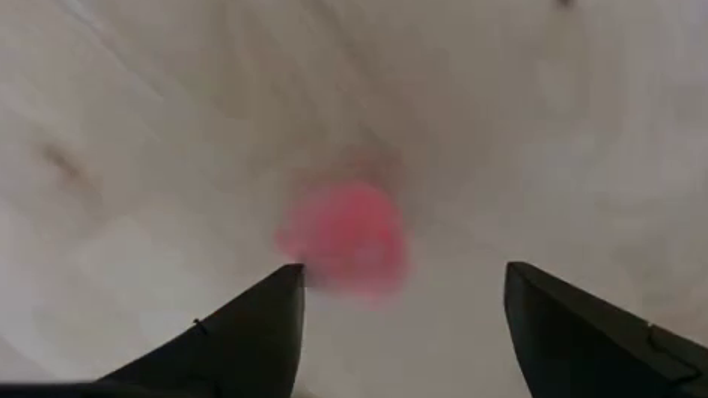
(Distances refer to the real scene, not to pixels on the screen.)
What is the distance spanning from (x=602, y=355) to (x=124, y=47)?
0.114 meters

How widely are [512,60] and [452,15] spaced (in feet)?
0.057

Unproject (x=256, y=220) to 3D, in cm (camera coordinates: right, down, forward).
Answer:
(-2.7, 0.6, 13.4)

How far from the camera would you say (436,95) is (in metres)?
0.114

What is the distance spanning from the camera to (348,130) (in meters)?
0.119

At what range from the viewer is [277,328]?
8.2 cm

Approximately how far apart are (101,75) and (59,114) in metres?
0.017

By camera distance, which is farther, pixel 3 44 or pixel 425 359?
pixel 425 359

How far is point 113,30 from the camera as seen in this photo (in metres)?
0.109

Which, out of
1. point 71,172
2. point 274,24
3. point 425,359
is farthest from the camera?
point 425,359

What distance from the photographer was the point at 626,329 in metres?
0.071

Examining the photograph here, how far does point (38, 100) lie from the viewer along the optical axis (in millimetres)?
119

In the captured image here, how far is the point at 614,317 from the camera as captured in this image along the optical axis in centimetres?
7.5

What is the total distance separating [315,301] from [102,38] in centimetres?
9.1

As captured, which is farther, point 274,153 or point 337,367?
point 337,367

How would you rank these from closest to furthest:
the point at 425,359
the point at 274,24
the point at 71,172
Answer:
the point at 274,24
the point at 71,172
the point at 425,359

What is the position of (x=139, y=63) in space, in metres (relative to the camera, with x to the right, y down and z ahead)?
(-0.050, -0.032, 0.113)

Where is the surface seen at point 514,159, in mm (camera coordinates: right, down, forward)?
(41, -10, 122)

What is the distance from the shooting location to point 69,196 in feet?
0.436

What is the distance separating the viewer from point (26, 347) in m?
0.165

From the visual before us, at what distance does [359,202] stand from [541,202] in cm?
4.8

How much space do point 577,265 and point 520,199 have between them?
0.097 ft
